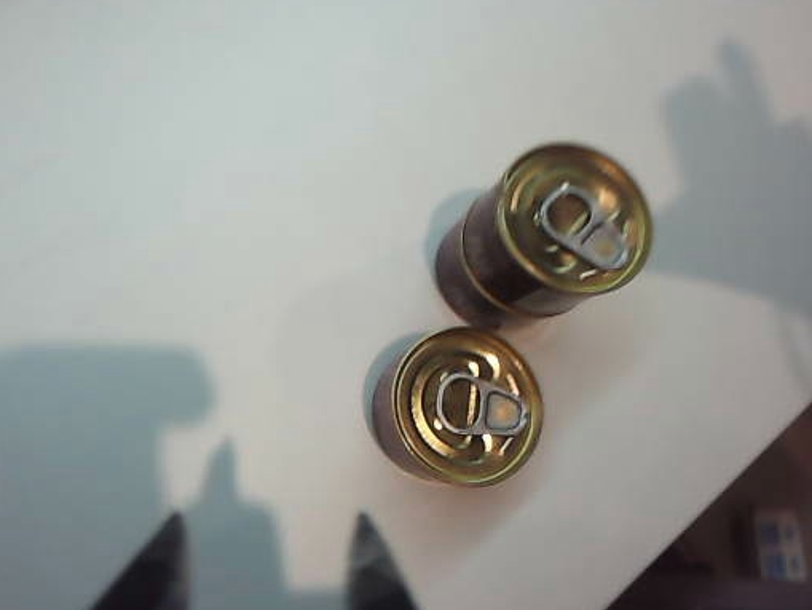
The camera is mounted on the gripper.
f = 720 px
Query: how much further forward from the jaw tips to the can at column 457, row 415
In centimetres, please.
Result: 12.7
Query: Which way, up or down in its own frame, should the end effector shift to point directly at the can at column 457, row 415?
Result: down
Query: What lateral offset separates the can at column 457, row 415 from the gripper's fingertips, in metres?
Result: right 0.048
